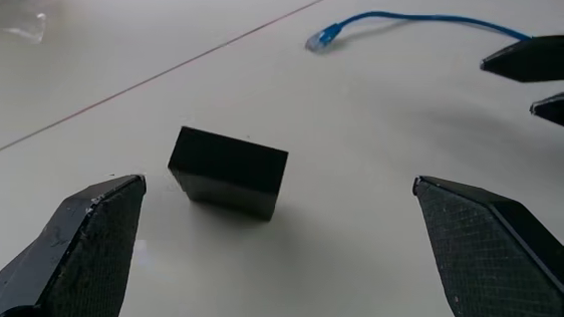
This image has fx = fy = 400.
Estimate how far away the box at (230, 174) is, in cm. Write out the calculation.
True size ≈ 4.0 cm
Opposite edges: (169, 158), (280, 187)
Size in the image = √((280 − 169)² + (187 − 158)²) = 115 px
Depth = focal length × true size / size in the image = 400 × 4.0 / 115 = 13.9 cm
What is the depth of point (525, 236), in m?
0.065
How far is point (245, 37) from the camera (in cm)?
28.3
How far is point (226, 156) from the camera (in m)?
0.141
